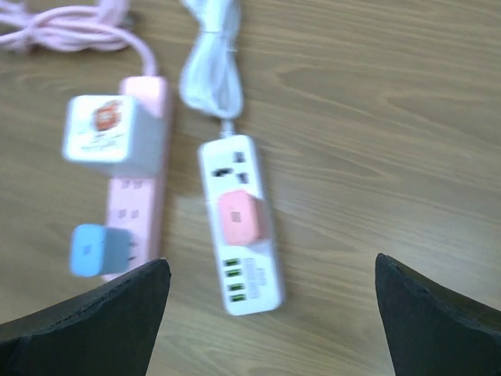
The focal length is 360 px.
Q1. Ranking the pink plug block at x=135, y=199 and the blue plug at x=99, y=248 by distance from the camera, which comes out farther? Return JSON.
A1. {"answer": "pink plug block"}

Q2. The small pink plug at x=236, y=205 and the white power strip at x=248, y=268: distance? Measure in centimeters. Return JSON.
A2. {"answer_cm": 6.4}

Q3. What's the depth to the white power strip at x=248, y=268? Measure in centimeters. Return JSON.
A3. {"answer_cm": 30.8}

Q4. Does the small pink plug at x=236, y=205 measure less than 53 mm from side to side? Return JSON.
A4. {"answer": true}

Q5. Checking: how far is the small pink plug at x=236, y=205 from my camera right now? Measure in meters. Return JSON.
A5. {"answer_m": 0.272}

